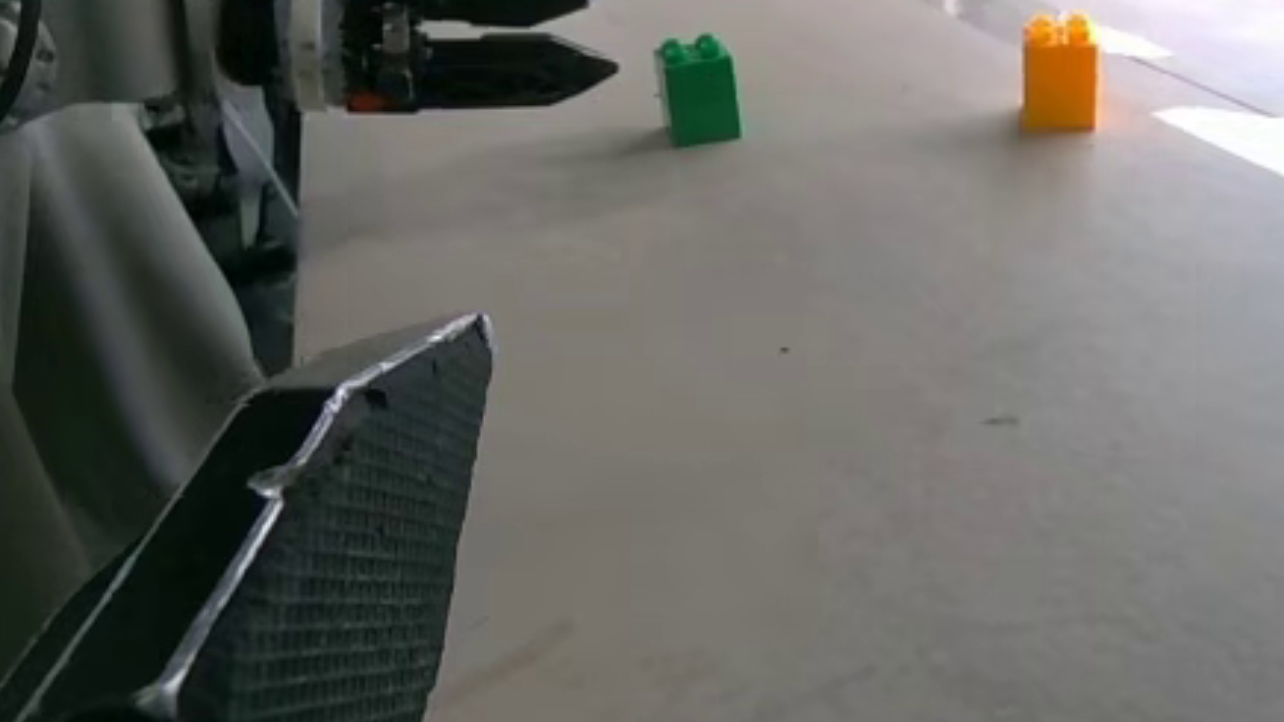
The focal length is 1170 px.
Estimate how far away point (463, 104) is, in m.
0.474
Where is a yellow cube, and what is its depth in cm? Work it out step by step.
Pixel: (1058, 39)
Edges: (1061, 16), (1061, 128)
Apparent size = 128 - 16 = 112 px
True size ≈ 4.7 cm
Depth = focal length × true size / apparent size = 1170 × 4.7 / 112 = 49.1 cm
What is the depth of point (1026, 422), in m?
0.303
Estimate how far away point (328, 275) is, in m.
0.403
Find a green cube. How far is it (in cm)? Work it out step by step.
Pixel: (690, 69)
Edges: (692, 42), (704, 142)
Apparent size = √((704 - 692)² + (142 - 42)²) = 101 px
True size ≈ 4.3 cm
Depth = focal length × true size / apparent size = 1170 × 4.3 / 101 = 49.8 cm
